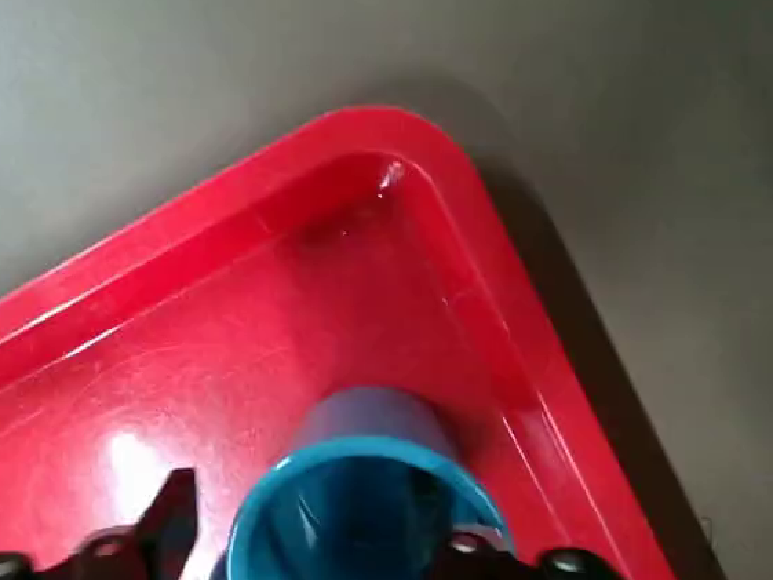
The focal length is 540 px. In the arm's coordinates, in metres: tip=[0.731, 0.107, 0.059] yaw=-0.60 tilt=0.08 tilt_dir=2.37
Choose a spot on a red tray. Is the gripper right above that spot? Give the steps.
Red tray: at (345, 130)
Spot straight below the gripper: (323, 426)
Offset right in the picture: about 0.010 m
Offset up in the picture: about 0.105 m
Picture right, in the arm's axes = (cos(yaw), sin(yaw)) = (cos(-0.60), sin(-0.60)) = (0.825, -0.565)
Picture up, in the arm's axes = (-sin(yaw), cos(yaw)) = (0.565, 0.825)
Move = offset right * picture right + offset up * picture up = 0.010 * (0.825, -0.565) + 0.105 * (0.565, 0.825) = (0.068, 0.081) m
Target = tip + move = (0.731, 0.107) + (0.068, 0.081) = (0.799, 0.188) m
Distance to move = sqrt(0.068^2 + 0.081^2) = 0.106 m
Lined up (within 0.02 m)? 0.106 >= 0.02, so no
